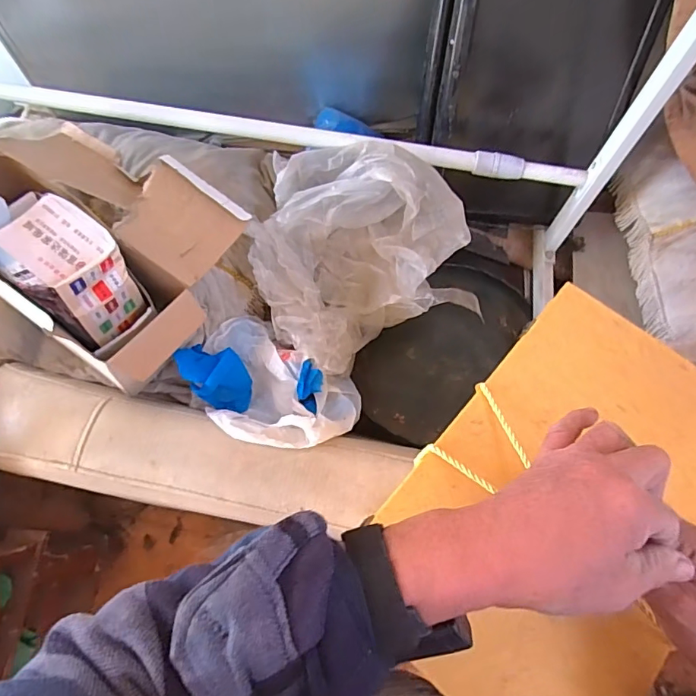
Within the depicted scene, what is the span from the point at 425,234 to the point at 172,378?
0.48m

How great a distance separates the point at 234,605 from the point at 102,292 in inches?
20.44

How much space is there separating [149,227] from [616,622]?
70.6 centimetres

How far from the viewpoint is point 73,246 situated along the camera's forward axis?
23.97 inches

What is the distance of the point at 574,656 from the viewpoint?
381 mm

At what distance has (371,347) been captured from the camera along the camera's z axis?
89.5 centimetres

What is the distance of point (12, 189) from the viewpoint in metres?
0.71

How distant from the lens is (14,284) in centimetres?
57.8

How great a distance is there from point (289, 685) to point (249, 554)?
6.2 cm

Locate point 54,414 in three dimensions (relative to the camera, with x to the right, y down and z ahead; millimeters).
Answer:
(-418, 95, 691)

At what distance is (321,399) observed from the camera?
2.452ft

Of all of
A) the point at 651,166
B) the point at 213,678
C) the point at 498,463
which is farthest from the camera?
the point at 651,166

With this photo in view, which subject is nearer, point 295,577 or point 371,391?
point 295,577

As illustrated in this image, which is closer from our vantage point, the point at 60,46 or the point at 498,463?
the point at 498,463

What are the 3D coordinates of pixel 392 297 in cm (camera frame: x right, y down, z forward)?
(7.2, -8.2, 78.4)

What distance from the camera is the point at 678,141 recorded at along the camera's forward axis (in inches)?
28.61

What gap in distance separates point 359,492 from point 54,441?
0.43 m

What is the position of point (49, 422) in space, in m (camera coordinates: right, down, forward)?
(-0.425, 0.105, 0.690)

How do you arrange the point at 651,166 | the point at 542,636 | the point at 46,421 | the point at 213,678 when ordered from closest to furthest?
1. the point at 213,678
2. the point at 542,636
3. the point at 46,421
4. the point at 651,166

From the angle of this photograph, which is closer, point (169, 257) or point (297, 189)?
point (169, 257)

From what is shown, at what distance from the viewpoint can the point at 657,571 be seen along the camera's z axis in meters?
0.28

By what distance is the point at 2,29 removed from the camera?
2.539ft

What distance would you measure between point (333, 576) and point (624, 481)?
17.1 centimetres
